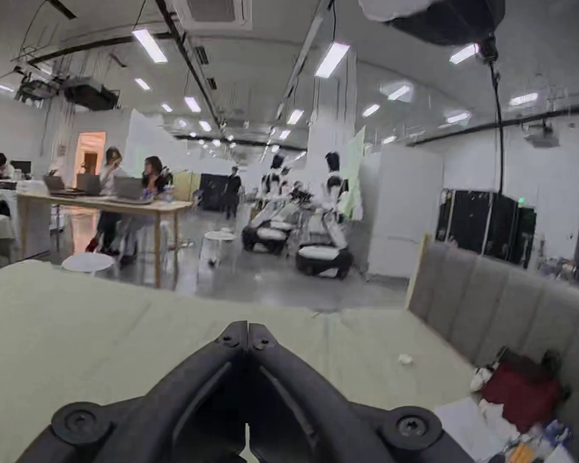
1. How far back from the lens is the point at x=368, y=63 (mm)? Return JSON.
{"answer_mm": 5429}
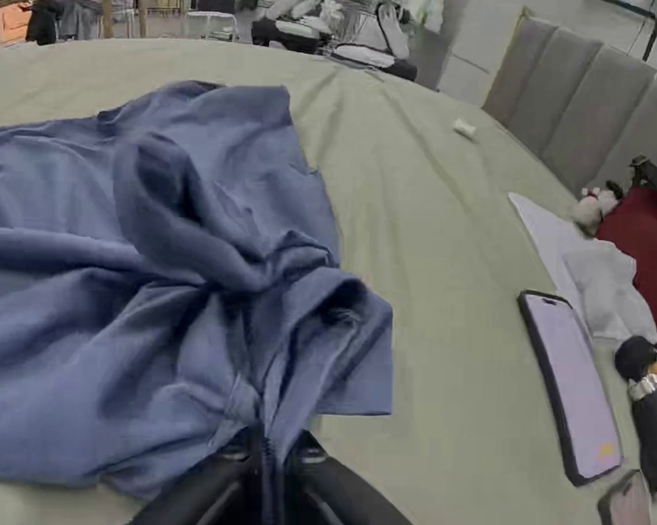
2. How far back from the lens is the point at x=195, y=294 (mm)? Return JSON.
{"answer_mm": 140}
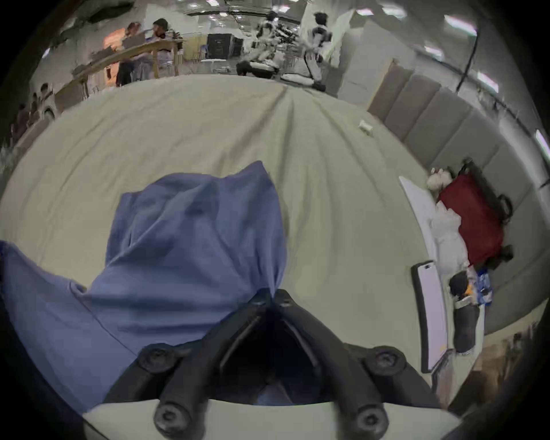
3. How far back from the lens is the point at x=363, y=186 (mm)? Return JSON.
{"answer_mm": 227}
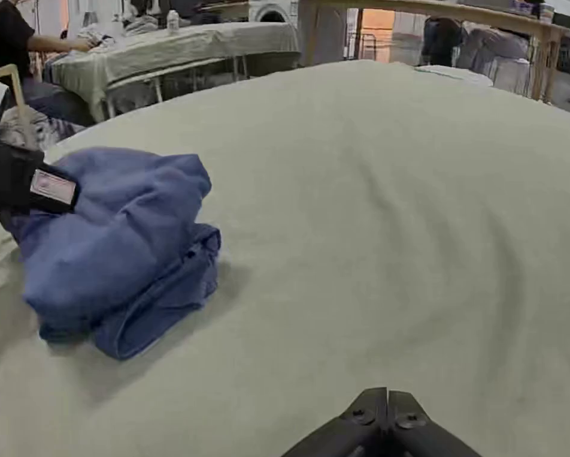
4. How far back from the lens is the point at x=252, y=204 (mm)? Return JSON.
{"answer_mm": 348}
